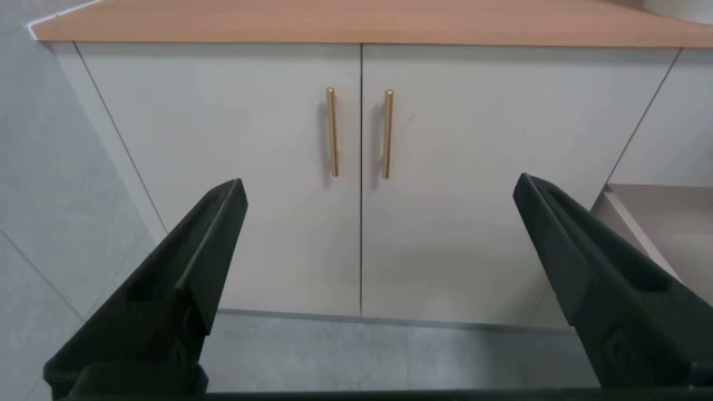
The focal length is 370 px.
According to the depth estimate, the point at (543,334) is 931 mm from the camera.
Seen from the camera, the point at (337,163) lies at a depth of 540 mm.
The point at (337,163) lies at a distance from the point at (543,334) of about 763 mm.
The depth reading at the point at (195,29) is 451 mm.
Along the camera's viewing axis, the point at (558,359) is 888 mm out.
